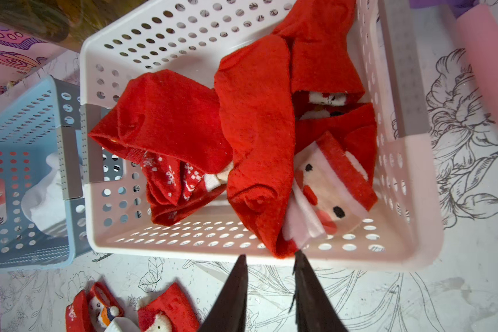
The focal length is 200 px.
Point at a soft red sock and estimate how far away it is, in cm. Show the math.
Pixel: (251, 78)
Edges: (250, 45), (265, 246)
Size in the image = sqrt((265 - 250)^2 + (246 - 45)^2) = 202 px
Real size: about 15.9 cm
Distance = focal length * real size / size in the image = 200 * 15.9 / 202 = 15.7 cm
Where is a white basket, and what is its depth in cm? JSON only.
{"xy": [228, 16], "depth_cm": 19.3}
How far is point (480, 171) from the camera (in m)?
0.154
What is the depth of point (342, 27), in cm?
16.6
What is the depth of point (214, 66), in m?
0.241
